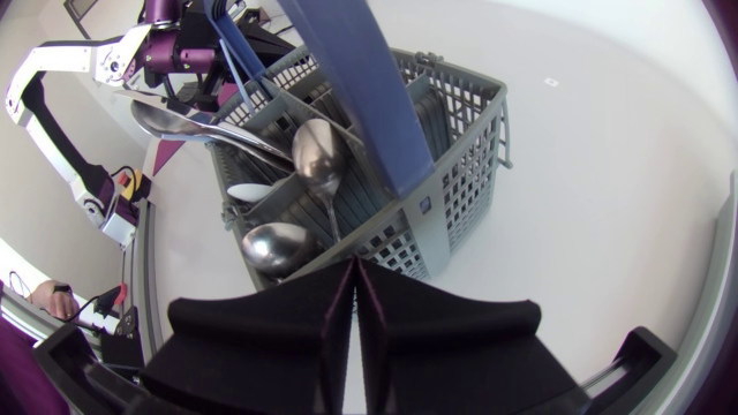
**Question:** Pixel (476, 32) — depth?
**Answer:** 370 millimeters

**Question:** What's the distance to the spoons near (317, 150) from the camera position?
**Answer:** 125 millimeters

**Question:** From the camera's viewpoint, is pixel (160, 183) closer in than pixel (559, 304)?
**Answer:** nope

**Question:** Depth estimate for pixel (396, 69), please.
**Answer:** 61 millimeters

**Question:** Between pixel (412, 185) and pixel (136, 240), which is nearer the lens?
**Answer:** pixel (412, 185)

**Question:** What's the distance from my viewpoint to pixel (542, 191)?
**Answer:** 187 millimeters

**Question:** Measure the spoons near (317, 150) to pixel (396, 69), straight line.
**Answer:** 71 millimeters

